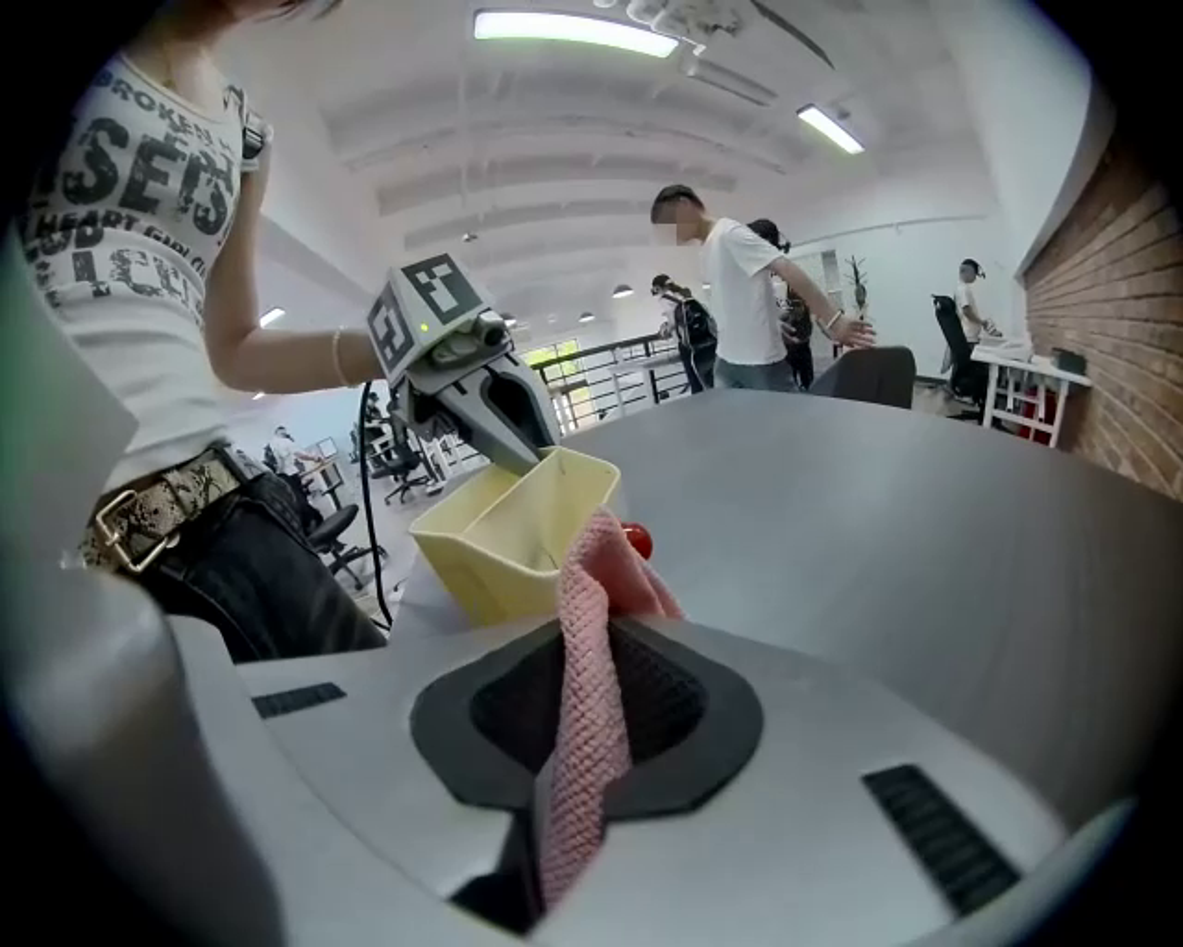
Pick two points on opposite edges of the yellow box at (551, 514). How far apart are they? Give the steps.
Actual size ≈ 14.5 cm
Opposite edges: (452, 590), (615, 466)
Size in the image = √((615 - 452)² + (590 - 466)²) = 205 px
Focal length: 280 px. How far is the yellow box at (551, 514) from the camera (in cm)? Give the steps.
Depth = focal length × actual size / size in the image = 280 × 14.5 / 205 = 19.8 cm
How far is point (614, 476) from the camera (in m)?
0.209
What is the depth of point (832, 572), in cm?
16.0
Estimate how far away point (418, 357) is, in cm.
17.0
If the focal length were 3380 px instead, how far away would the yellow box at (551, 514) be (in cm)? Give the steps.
Depth = focal length × actual size / size in the image = 3380 × 14.5 / 205 = 239.1 cm
